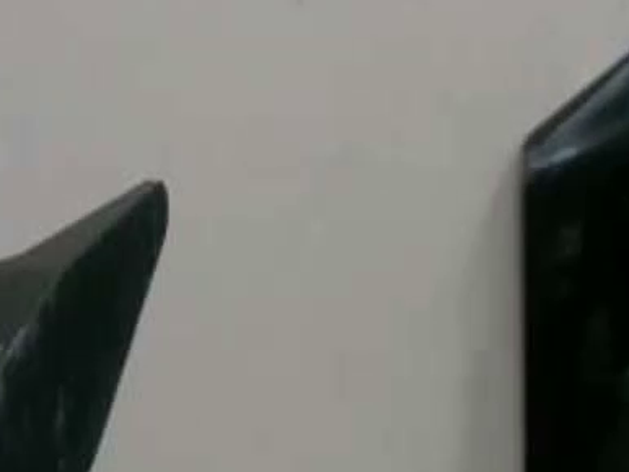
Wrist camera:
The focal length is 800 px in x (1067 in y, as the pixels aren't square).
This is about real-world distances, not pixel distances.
Going straight from pixel [492, 336] to pixel [483, 85] covers 10.0 cm.
Pixel [279, 13] has a depth from the camera of 39.3 cm.
The z-distance from the camera to pixel [597, 158] is 36.5 cm.
The distance between the camera and pixel [501, 272] comes out to 41.3 cm.
distance from pixel [501, 272] to pixel [453, 150] is roughly 5.5 cm
The segment joining pixel [279, 13] and pixel [597, 158] has a length of 16.3 cm.
